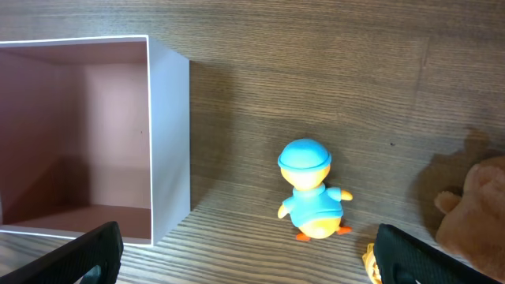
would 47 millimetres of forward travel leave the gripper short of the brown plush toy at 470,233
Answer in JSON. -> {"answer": true}
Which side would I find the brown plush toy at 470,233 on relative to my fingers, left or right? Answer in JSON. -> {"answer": "right"}
